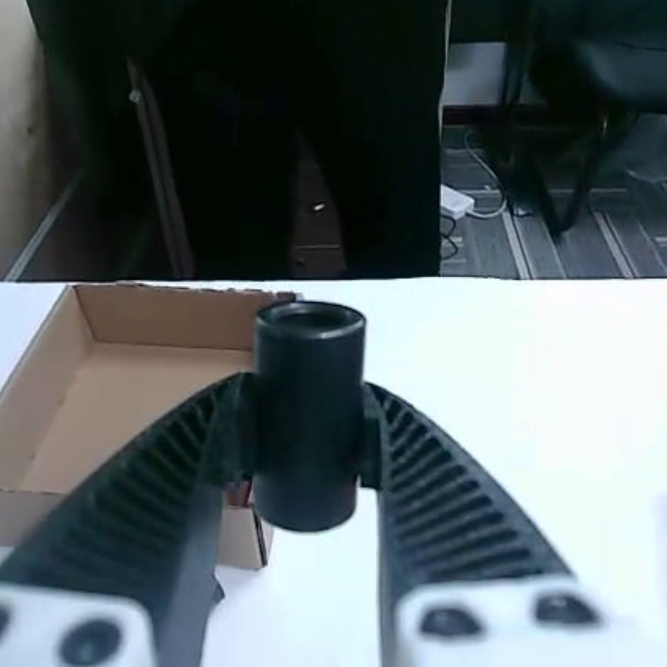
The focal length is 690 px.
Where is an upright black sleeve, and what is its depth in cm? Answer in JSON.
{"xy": [310, 365], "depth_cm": 11.7}
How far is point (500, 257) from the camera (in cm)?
152.3
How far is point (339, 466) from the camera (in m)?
0.126
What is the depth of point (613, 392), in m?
0.414
